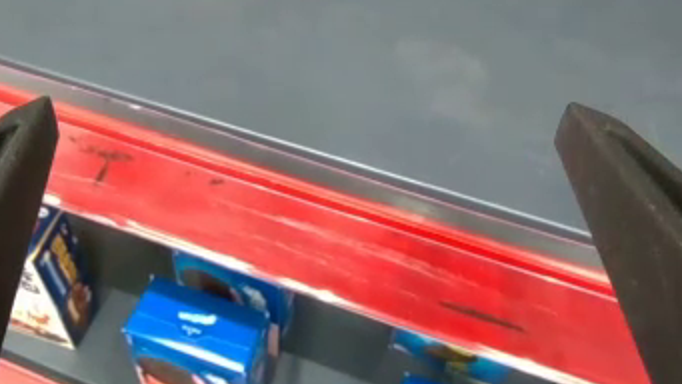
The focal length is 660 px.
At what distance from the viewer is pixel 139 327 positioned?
441 millimetres

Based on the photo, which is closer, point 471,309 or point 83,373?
point 471,309

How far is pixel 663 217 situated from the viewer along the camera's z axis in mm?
99

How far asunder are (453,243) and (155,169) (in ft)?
0.287

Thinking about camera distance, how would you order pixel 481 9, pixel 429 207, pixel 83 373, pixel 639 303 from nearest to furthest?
pixel 639 303, pixel 429 207, pixel 481 9, pixel 83 373

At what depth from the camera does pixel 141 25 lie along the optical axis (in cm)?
20.5

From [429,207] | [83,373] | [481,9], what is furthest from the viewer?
[83,373]

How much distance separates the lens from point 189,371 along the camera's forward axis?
1.480 ft

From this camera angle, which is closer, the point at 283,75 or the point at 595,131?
the point at 595,131

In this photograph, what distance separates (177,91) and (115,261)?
418mm

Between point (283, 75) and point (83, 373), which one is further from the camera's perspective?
point (83, 373)

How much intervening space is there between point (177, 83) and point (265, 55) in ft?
0.095

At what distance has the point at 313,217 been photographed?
0.611ft

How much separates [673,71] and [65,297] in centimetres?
41.7

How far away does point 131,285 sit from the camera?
1.832 feet

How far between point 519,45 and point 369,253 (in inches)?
3.32

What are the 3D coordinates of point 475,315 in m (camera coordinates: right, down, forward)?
(0.036, 0.034, 0.192)

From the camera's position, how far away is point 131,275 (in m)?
0.563

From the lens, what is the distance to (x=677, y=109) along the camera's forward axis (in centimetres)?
20.5

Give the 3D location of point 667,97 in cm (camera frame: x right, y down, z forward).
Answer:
(9.6, -2.9, 20.8)

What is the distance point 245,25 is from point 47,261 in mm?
296

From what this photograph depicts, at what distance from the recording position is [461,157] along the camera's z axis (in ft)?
0.608

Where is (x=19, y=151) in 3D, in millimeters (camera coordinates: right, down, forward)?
(-51, -6, 99)
